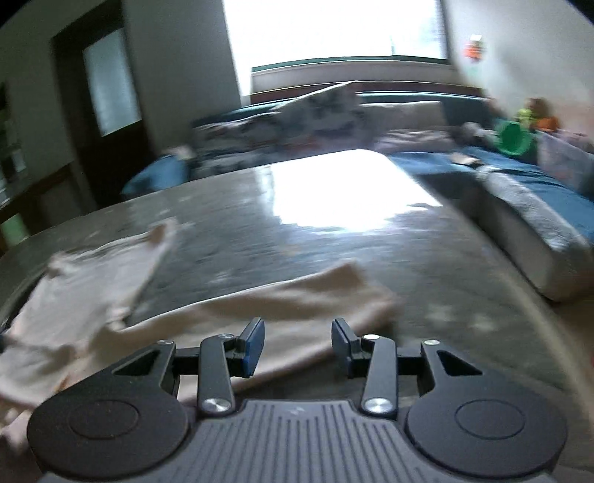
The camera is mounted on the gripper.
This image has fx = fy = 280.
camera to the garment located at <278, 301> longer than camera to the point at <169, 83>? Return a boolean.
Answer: False
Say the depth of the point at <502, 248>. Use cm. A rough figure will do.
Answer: Approximately 119 centimeters
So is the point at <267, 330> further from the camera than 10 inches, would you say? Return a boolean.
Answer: False
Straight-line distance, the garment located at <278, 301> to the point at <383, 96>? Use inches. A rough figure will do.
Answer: Approximately 79 inches
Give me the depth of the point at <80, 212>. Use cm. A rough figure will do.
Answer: Approximately 209 centimeters
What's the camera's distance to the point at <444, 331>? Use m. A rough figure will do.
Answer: Approximately 0.17 meters
